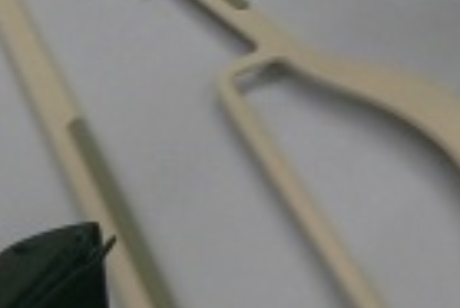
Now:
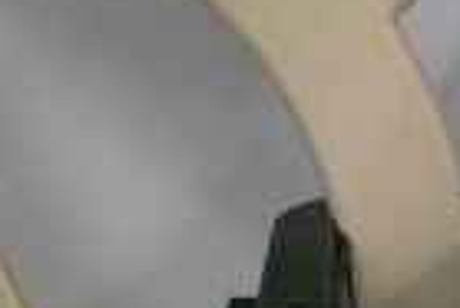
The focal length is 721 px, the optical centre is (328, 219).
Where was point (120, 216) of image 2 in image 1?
[373, 218]
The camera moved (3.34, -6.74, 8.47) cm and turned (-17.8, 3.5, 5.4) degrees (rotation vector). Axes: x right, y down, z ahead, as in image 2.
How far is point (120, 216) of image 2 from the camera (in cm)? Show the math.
Same point in image 1: (373, 218)
Lens distortion: small
Without the rotation = (373, 218) rotated by (17.8, -3.5, -5.4) degrees = (318, -16)
Disparity in y = -16 - 216 = -232 px
Pixels from centre = -16 - 219 = -235 px
Depth = (focal length * move down - pixels from centre * move ahead) / disparity = (721 * (-6.74) - (-235) * 8.47) / (-232) = (-4859.54 - (-1990.45)) / (-232) = -2869.09 / (-232) = 12.4 cm
